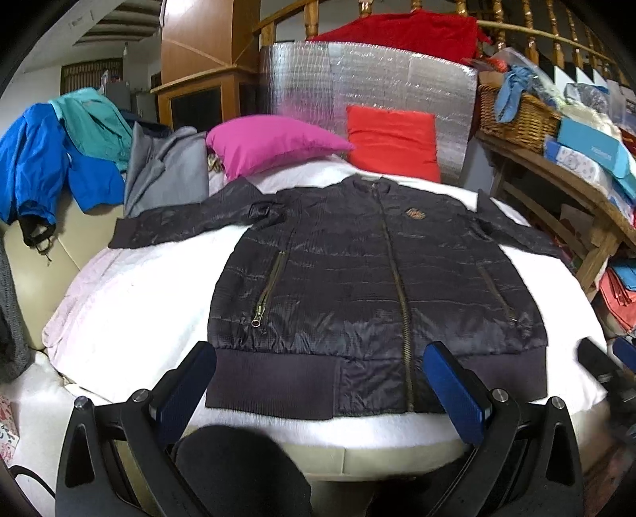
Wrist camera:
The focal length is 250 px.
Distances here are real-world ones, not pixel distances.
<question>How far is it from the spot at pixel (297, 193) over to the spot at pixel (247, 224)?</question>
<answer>6.5 inches</answer>
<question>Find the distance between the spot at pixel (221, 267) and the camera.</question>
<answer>15.3 inches</answer>
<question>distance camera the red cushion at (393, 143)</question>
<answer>34.2 inches</answer>
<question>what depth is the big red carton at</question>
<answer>no big red carton in view</answer>
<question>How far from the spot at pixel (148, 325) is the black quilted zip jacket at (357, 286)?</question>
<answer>12.1 inches</answer>
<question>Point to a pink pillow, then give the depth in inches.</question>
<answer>(270, 143), 22.2 inches</answer>
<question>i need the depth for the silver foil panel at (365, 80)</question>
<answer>32.7 inches</answer>
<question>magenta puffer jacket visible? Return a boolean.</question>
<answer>false</answer>
